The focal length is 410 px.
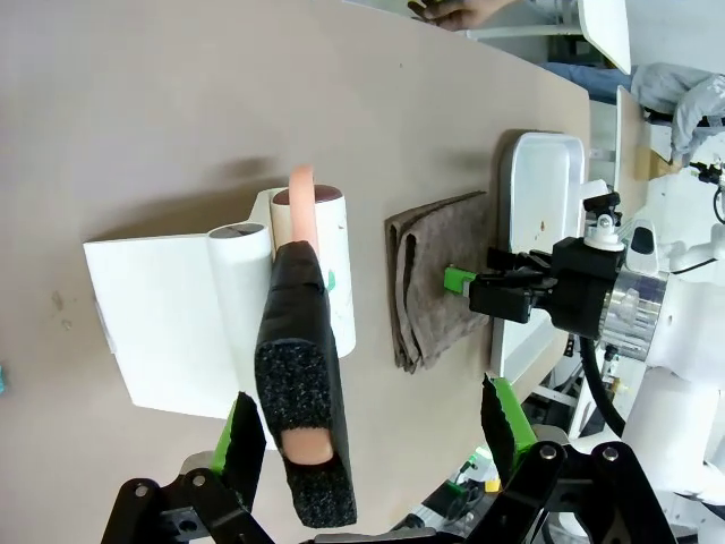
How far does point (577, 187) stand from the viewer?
67.2 cm

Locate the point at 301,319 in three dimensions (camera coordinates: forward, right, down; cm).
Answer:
(11.4, -1.9, 0.7)

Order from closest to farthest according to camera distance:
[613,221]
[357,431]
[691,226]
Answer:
[613,221] < [357,431] < [691,226]

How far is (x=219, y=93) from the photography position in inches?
8.35

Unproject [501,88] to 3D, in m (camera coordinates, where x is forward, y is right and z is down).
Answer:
(0.437, 0.159, -0.248)

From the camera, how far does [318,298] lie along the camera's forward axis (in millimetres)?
130

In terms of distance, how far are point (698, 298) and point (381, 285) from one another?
27.6 centimetres

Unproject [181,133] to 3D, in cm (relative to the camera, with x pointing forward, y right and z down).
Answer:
(20.4, -10.7, -9.1)

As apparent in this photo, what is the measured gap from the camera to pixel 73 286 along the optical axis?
179 mm

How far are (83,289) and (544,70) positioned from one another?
0.635m

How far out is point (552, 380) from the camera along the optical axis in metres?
2.239

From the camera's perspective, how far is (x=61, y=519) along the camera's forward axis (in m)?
0.185

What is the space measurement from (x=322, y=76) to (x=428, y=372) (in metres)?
0.330

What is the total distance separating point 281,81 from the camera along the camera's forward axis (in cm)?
23.9

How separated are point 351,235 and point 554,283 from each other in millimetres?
184

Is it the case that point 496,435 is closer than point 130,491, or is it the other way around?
point 130,491

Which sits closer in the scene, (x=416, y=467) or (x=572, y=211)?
(x=416, y=467)

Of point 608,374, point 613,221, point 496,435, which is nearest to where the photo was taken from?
point 496,435

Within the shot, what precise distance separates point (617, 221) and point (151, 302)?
365 millimetres

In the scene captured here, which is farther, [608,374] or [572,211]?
[608,374]

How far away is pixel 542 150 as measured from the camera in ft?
1.826

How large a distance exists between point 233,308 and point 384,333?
0.774 ft

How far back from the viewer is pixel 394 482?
1.551 feet
